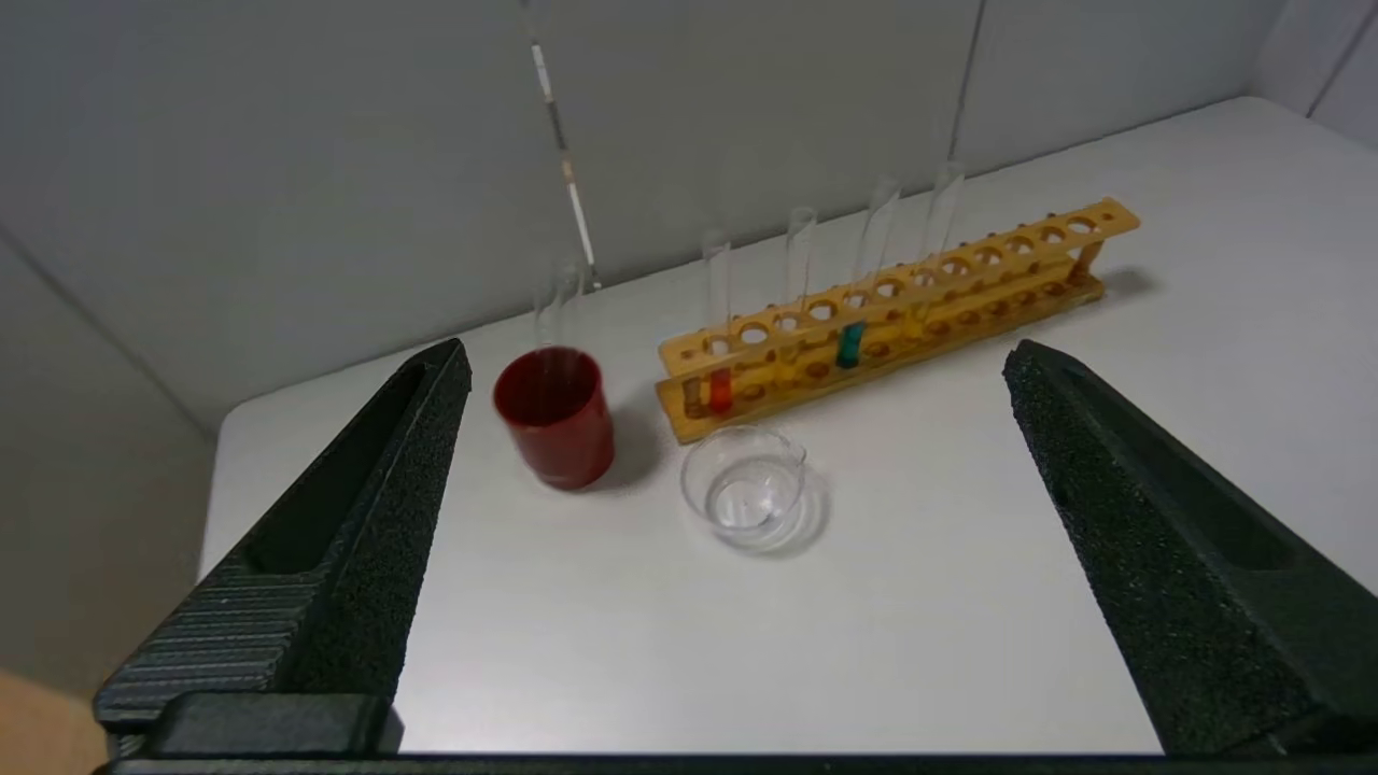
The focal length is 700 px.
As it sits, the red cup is 8 cm tall.
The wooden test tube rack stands 9 cm high.
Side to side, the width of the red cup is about 7 cm.
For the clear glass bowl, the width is 9 cm.
